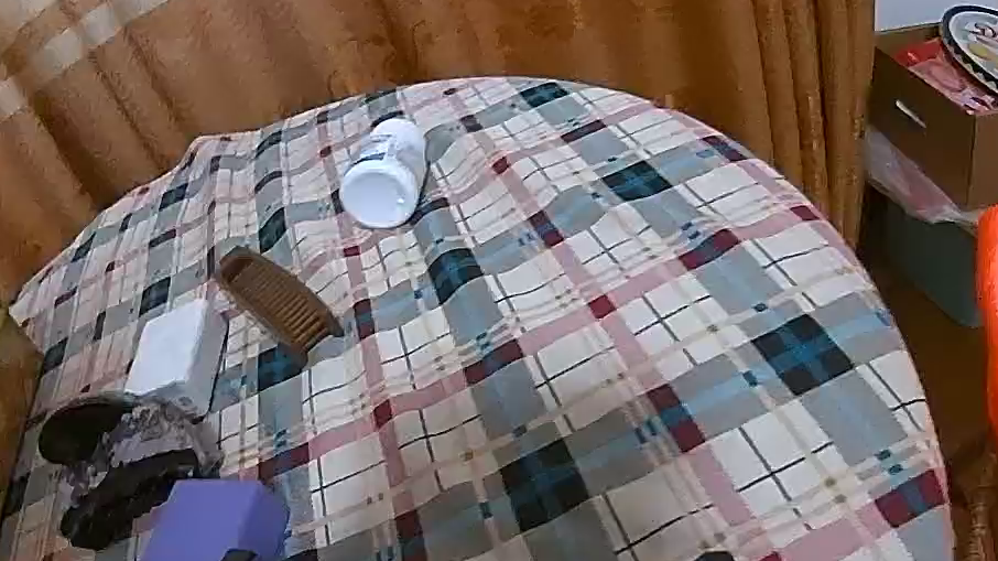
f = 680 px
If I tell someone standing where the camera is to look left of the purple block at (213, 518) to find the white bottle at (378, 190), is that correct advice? no
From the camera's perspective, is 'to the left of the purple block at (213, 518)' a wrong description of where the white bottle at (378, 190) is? yes
